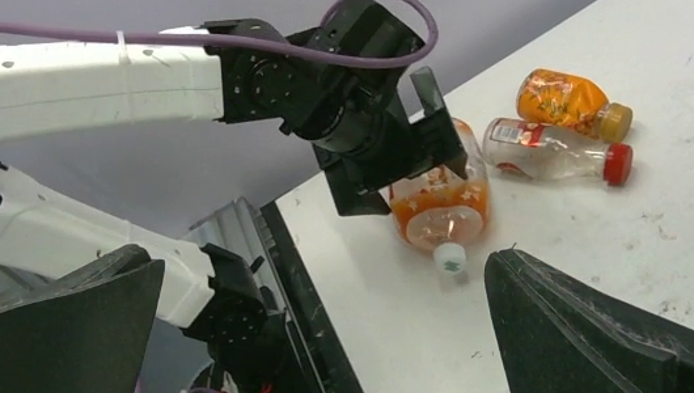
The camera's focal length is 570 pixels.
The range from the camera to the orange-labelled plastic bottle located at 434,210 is 23 in.
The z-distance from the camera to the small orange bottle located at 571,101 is 24 in.
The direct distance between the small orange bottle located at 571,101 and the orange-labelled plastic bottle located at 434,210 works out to 8 in.
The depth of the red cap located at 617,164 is 22 in.
